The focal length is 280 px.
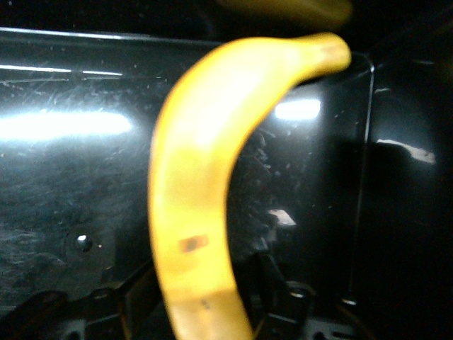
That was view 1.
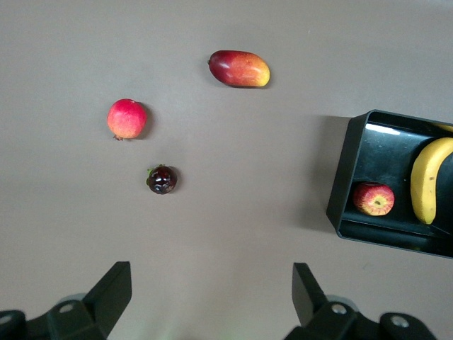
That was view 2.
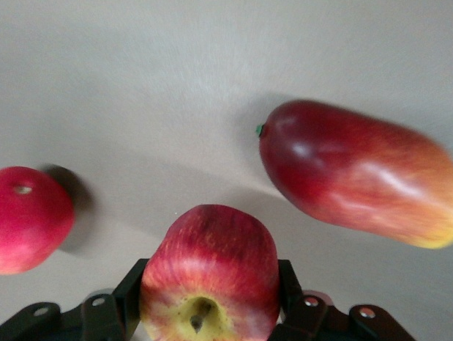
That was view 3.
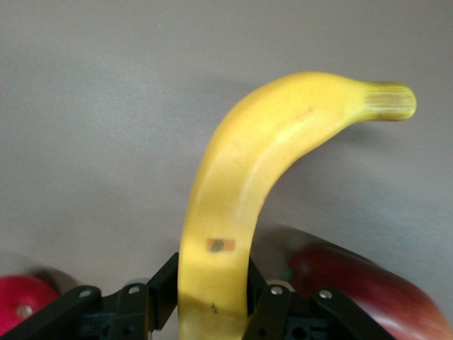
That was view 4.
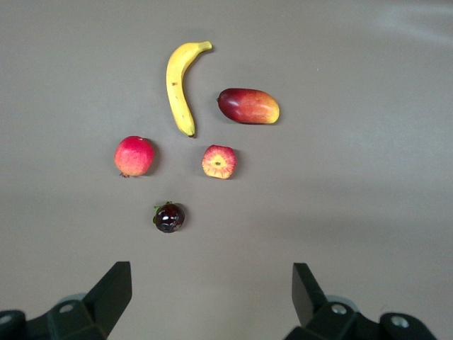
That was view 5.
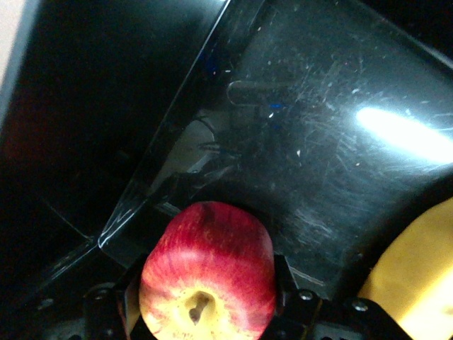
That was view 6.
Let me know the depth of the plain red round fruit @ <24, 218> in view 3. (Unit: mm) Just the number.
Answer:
195
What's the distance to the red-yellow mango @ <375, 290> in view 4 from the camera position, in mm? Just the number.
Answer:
161
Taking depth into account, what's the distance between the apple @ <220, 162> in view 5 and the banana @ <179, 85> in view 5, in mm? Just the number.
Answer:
173
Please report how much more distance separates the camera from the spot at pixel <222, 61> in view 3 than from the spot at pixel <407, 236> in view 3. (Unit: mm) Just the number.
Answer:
45
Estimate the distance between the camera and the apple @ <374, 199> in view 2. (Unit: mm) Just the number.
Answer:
537
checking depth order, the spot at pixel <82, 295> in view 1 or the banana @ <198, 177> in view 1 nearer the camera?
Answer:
banana @ <198, 177> in view 1
